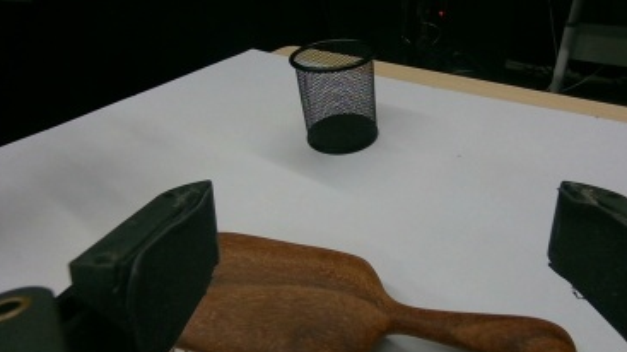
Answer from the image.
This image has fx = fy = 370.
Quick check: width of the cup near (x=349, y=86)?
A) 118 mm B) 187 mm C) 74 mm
C)
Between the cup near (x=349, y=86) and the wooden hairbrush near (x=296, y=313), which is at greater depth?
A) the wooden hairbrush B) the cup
B)
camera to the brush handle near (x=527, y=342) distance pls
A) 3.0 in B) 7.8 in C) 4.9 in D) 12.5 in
B)
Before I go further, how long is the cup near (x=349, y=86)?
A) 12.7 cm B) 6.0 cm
A)
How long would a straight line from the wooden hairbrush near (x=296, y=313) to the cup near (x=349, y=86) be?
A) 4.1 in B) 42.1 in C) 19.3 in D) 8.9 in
D)
